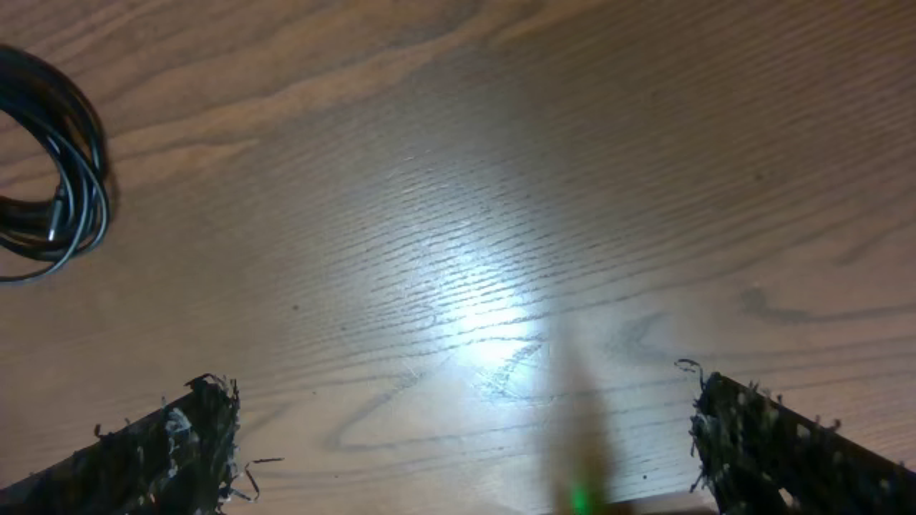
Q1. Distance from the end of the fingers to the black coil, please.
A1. Looks like 31.5 cm.

